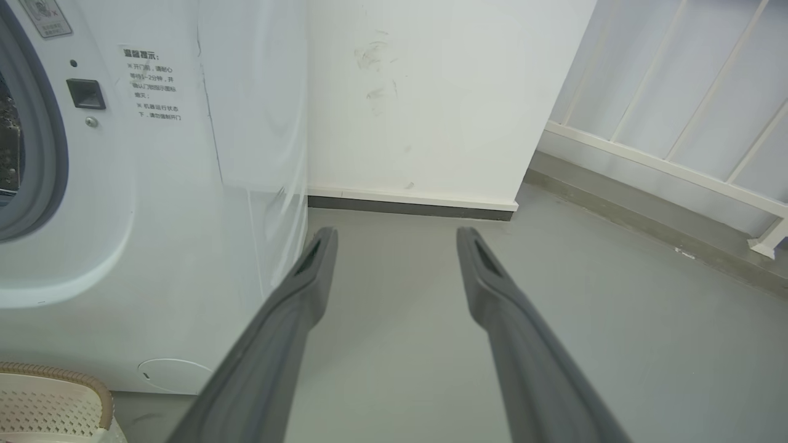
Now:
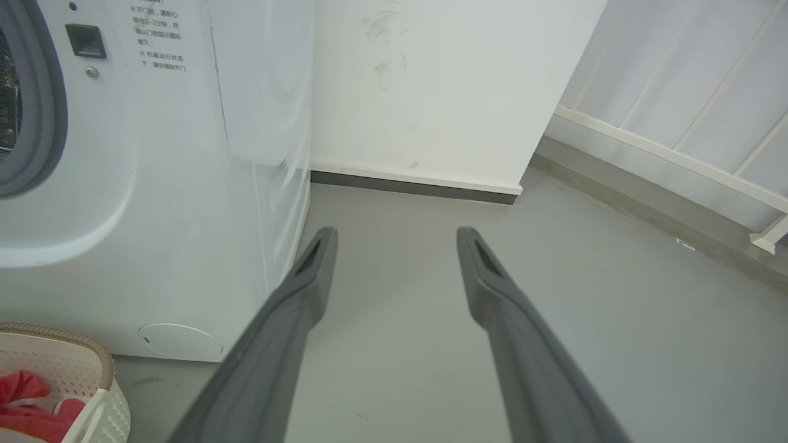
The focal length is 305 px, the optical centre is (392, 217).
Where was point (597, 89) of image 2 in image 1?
[586, 104]
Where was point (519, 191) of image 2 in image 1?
[515, 207]
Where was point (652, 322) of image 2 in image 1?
[655, 335]
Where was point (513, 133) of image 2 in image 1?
[505, 152]
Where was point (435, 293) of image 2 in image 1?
[435, 315]
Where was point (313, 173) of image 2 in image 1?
[310, 198]
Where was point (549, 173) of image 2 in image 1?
[544, 188]
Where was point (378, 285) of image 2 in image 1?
[377, 309]
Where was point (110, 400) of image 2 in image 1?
[109, 439]
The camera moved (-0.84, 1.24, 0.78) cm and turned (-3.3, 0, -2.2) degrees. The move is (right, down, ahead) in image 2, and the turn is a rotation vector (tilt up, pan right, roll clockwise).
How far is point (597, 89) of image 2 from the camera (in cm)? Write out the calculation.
In image 1: (586, 104)
Lens distortion: small
Corrected for the turn = (586, 104) rotated by (3.3, 0, 2.2) degrees = (595, 91)
Disparity in x = 595 - 597 = -2 px, too small to triangulate
Estimated depth: about 132.6 cm
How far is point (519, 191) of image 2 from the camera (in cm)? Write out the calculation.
In image 1: (515, 207)
Lens distortion: small
Corrected for the turn = (515, 207) rotated by (3.3, 0, 2.2) degrees = (516, 194)
Disparity in x = 516 - 519 = -3 px, too small to triangulate
Estimated depth: about 104.5 cm
